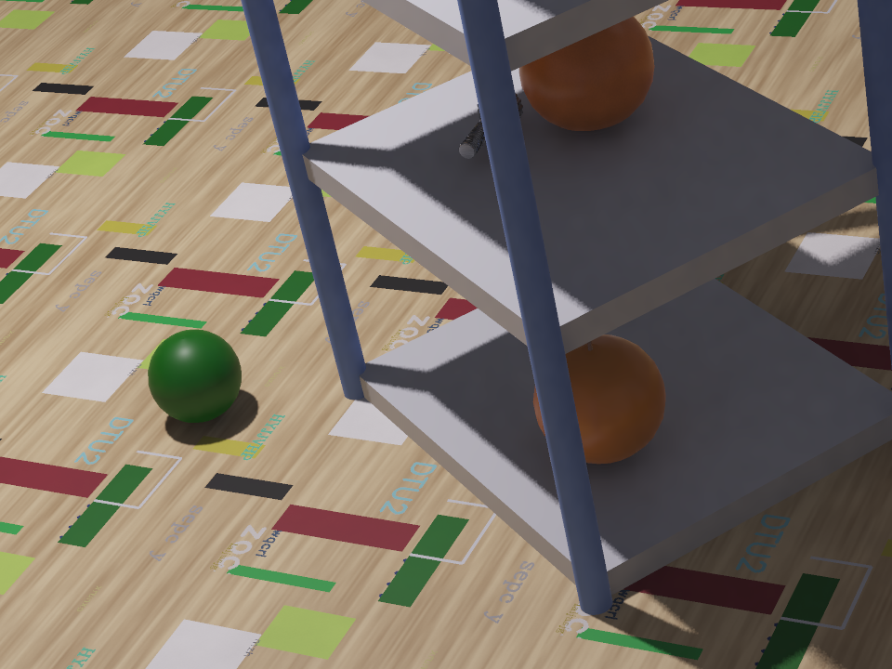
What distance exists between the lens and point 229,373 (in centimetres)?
133.3

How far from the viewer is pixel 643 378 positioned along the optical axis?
1190 millimetres

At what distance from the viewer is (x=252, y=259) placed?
59.38 inches

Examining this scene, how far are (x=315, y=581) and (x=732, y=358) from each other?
0.274m

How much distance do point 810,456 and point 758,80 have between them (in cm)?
46.1

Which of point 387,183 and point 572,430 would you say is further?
point 387,183

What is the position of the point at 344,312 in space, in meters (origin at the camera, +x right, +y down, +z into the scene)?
(-0.060, -0.013, 1.314)

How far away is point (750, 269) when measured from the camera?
1384mm

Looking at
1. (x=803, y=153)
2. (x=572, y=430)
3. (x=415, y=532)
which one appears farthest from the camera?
(x=415, y=532)

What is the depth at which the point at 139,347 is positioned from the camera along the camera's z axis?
1.443m

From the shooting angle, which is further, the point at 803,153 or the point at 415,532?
the point at 415,532

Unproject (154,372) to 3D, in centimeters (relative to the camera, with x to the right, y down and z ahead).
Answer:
(-17.4, 2.3, 133.2)

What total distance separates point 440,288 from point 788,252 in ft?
0.730

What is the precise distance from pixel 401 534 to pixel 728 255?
0.846 ft

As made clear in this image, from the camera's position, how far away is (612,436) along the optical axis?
118.6 centimetres

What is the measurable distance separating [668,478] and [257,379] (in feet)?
0.999

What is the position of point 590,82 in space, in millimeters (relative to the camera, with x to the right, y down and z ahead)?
(76, -133, 1171)

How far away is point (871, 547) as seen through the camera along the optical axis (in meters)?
1.149

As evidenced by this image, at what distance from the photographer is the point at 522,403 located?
1.283m

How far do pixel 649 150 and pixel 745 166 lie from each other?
59mm

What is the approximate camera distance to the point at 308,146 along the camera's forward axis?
4.125 ft

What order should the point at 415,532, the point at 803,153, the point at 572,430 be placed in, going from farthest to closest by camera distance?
the point at 415,532
the point at 803,153
the point at 572,430
